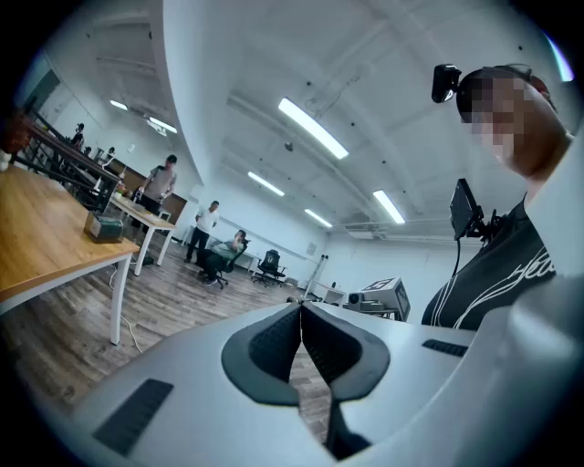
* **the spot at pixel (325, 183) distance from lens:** 409 centimetres
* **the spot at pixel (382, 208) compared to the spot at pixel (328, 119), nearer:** the spot at pixel (328, 119)
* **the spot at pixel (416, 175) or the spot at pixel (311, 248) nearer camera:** the spot at pixel (416, 175)
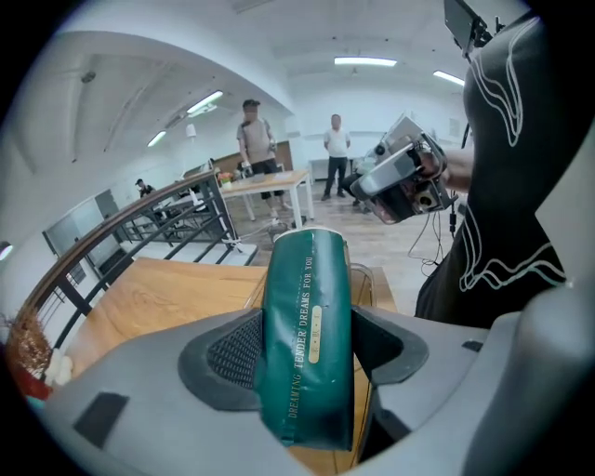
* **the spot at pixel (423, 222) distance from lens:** 187 centimetres
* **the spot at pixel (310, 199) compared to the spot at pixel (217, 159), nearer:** the spot at pixel (310, 199)
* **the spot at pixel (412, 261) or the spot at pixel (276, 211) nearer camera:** the spot at pixel (412, 261)
